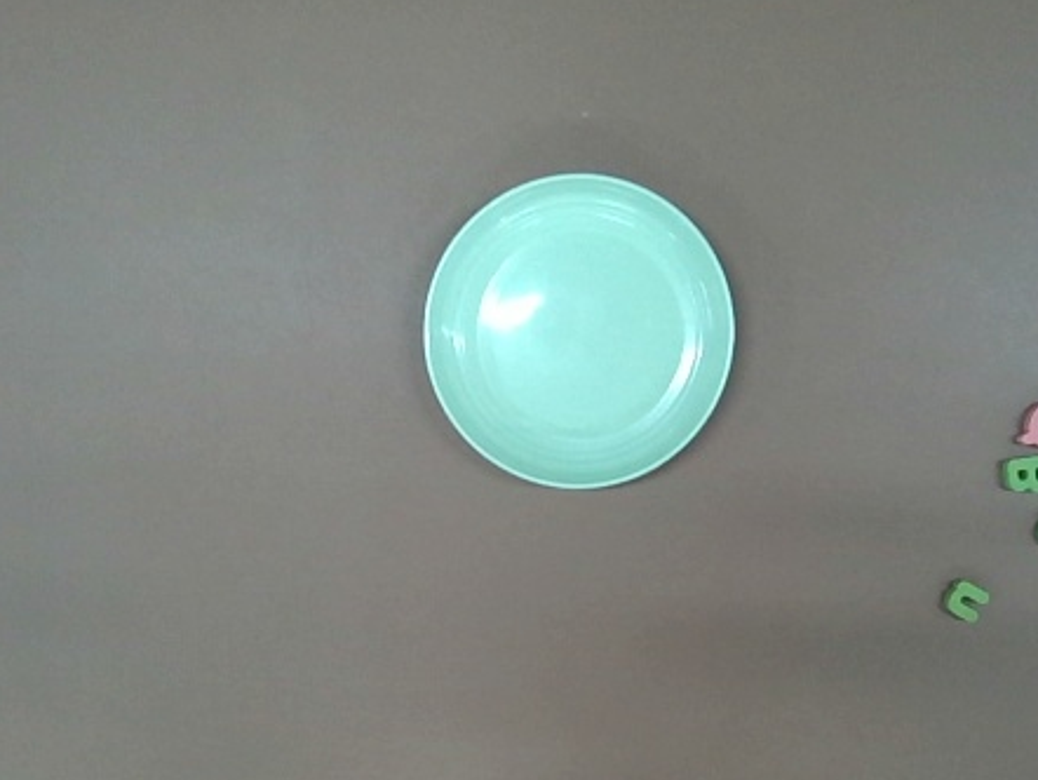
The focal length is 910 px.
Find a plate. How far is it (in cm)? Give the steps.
Location: (581, 311)
Opposite edges: (580, 175), (580, 487)
Span in pixels = 487 − 175 = 312 px
Physical span ≈ 20.0 cm
Depth = focal length × physical span / span in pixels = 910 × 20.0 / 312 = 58.3 cm
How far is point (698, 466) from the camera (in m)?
0.620
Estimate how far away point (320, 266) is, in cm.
61.2
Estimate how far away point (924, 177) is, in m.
0.587
